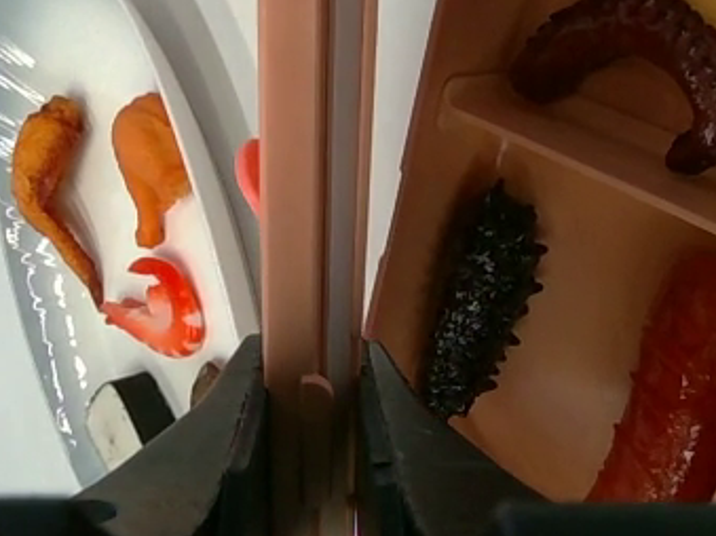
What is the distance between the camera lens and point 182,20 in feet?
1.107

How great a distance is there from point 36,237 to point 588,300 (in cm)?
31.1

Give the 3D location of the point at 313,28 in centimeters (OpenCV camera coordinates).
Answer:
(-0.6, -2.9, 10.0)

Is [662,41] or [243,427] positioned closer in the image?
[243,427]

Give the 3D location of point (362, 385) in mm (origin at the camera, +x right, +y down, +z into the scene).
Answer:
(0, 18, 125)

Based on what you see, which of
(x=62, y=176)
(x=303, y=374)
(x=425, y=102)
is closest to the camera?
(x=303, y=374)

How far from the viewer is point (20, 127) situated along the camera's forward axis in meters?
0.418

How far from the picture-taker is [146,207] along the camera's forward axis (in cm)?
35.4

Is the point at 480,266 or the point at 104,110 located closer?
the point at 480,266

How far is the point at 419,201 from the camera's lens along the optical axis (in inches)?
8.76

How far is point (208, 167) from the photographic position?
0.309 m

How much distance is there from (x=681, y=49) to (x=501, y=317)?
8.6cm

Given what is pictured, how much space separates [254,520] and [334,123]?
0.052 meters

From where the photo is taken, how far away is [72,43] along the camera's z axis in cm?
38.0

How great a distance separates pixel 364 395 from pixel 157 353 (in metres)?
0.295

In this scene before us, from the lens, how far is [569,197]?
0.734 ft

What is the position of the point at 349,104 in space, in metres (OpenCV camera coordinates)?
(-0.001, -0.022, 0.108)

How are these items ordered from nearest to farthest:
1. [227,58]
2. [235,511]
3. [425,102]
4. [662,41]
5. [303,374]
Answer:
[235,511] → [303,374] → [662,41] → [425,102] → [227,58]

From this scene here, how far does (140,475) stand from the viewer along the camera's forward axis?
8.5 centimetres

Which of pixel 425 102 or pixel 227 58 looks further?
pixel 227 58

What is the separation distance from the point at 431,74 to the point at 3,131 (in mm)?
296

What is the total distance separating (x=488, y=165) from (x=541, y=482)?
96 mm

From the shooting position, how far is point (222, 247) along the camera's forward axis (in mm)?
302
